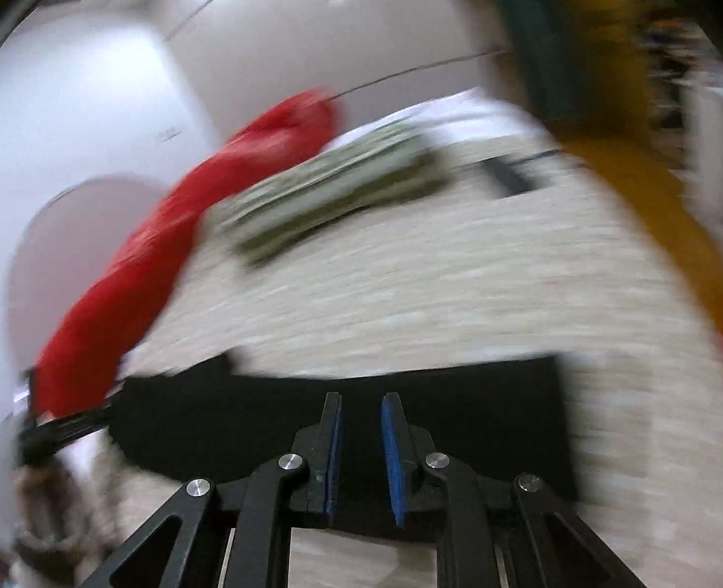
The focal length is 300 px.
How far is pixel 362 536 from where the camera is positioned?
14.5 centimetres

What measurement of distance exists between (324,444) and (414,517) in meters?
0.04

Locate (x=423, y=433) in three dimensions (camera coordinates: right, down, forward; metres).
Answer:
(0.021, 0.046, 0.091)

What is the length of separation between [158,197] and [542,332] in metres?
2.06

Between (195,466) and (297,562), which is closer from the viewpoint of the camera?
(297,562)

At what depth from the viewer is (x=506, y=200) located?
1.169 ft

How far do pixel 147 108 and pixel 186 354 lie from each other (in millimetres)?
2136

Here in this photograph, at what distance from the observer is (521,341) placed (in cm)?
20.5

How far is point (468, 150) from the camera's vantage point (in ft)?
1.82

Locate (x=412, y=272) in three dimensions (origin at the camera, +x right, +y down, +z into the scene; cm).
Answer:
(5.5, -2.3, 32.2)

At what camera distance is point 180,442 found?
0.24 m

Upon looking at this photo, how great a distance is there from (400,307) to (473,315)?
74mm

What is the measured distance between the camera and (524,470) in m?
0.14

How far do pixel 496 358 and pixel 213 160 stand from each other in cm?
89.0

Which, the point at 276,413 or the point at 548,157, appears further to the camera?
the point at 548,157

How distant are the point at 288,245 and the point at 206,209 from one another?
0.32m

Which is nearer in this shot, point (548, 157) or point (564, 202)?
point (564, 202)

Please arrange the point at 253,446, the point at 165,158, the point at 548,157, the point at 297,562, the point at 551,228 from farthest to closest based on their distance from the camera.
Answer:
the point at 165,158
the point at 548,157
the point at 551,228
the point at 253,446
the point at 297,562

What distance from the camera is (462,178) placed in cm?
46.3

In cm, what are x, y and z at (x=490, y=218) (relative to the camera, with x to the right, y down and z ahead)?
(15.7, -9.5, 33.9)

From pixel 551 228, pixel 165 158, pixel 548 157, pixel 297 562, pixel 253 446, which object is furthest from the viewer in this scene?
pixel 165 158

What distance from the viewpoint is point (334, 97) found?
1206mm

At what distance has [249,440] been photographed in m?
0.22
